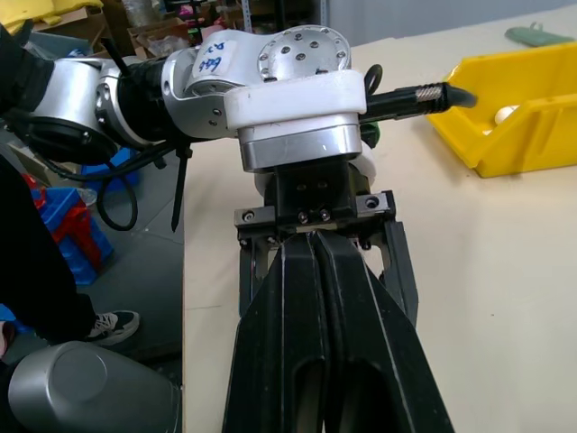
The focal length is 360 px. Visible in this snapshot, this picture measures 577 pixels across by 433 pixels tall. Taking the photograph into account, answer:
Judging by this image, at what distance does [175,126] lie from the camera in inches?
9.86

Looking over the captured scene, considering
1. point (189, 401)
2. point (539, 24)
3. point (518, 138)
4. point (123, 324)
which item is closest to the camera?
point (189, 401)

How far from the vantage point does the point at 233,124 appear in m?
0.13

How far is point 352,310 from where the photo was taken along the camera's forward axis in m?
0.06

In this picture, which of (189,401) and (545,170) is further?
(545,170)

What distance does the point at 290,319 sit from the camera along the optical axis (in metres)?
0.06

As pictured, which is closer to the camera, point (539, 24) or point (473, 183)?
point (473, 183)

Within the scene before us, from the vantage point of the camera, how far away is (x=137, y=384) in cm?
39.2

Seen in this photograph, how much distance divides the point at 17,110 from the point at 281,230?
0.21 metres

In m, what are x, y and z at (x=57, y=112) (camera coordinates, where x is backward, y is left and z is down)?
(-0.240, 0.155, -0.071)

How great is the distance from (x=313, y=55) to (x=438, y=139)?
0.867 ft

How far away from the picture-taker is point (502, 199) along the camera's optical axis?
0.31 m

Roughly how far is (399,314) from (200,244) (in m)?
0.27

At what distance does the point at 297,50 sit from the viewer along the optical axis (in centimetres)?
18.1

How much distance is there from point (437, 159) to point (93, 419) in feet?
1.38

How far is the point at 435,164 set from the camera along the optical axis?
1.169 feet

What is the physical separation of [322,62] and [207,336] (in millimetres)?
189

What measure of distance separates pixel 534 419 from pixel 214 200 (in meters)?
0.29

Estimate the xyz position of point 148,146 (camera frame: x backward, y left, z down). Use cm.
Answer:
(-27.5, 10.5, -5.4)

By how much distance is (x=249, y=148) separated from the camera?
0.13 m

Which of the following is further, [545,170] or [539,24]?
[539,24]

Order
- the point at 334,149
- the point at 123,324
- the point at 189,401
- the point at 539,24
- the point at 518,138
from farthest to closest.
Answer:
the point at 123,324 → the point at 539,24 → the point at 518,138 → the point at 189,401 → the point at 334,149

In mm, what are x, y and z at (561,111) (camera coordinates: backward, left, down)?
(-279, -220, -84)
